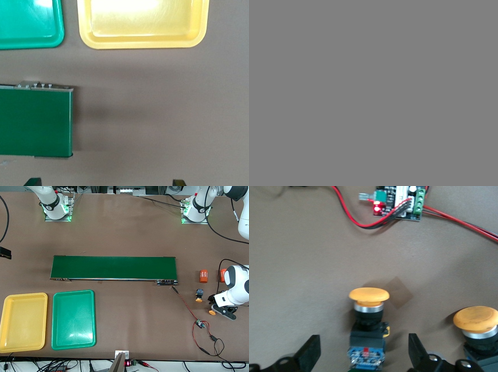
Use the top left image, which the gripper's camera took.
What lateral offset separates the belt seen at (1,118) from the gripper's fingertips?
A: left by 0.237 m
B: right by 0.237 m

A: left by 0.237 m

What is the projected distance from the fingertips to the belt seen at (1,118) along the approach direction?
A: 0.157 m
B: 0.292 m
C: 0.543 m
D: 1.009 m

B: 0.292 m

